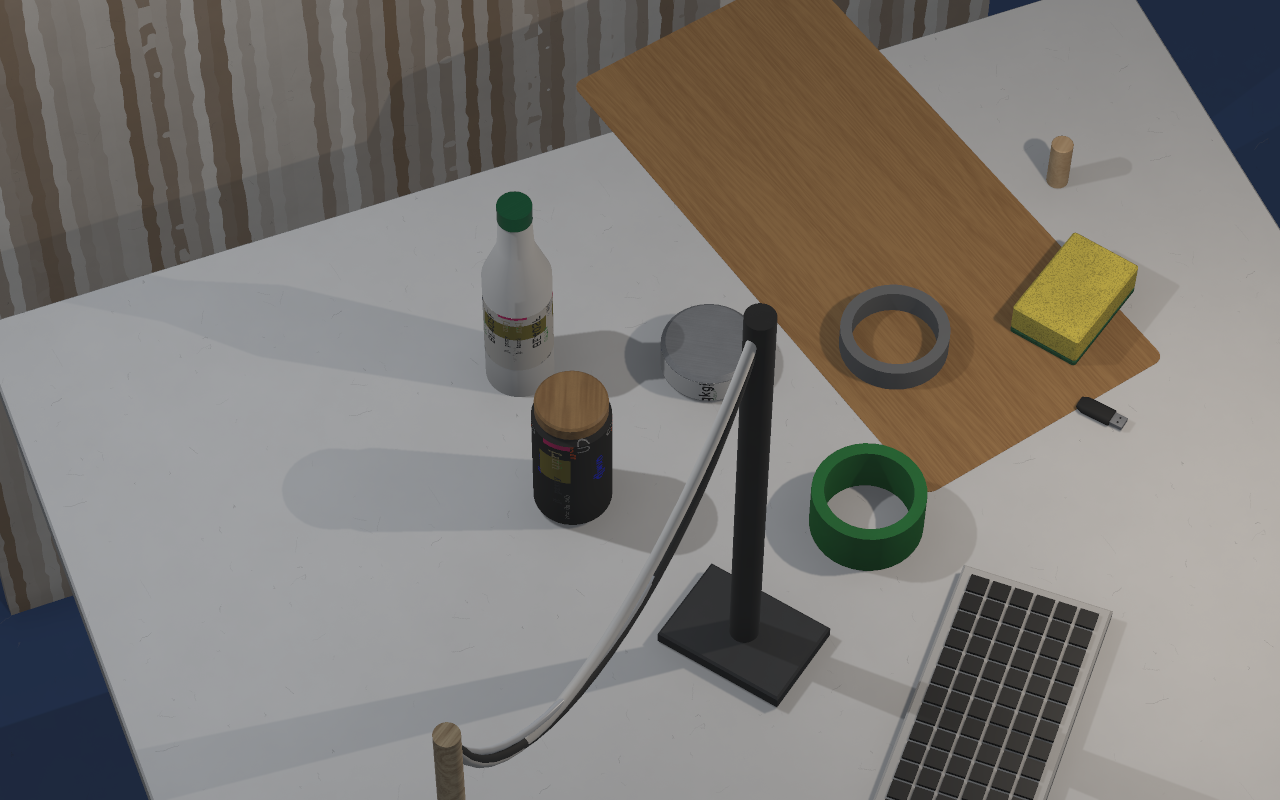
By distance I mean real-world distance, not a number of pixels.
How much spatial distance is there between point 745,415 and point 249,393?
59.6cm

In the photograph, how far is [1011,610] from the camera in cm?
312.8

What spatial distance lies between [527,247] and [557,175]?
29.6cm

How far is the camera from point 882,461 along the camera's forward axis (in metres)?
3.19

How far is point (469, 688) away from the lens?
3102mm

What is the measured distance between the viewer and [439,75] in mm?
3702

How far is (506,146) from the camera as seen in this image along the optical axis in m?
3.83

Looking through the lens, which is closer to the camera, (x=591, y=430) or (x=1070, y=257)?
(x=591, y=430)

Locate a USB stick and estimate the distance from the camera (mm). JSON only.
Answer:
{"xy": [1101, 412], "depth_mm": 3253}

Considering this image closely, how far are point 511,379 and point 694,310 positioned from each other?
17.2 cm

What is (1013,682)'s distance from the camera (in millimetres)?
3088

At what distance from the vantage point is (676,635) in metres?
3.12

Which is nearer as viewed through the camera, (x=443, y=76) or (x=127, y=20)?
(x=127, y=20)

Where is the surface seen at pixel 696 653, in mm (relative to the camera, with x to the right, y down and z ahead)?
(47, 209, 3106)

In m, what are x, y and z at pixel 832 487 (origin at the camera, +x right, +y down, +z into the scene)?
(0.163, 0.074, 3.199)

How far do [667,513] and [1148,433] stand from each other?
1.390 feet

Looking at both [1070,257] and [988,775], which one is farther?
[1070,257]

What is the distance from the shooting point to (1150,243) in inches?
132.72

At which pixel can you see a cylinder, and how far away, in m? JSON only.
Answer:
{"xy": [1059, 162], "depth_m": 3.375}
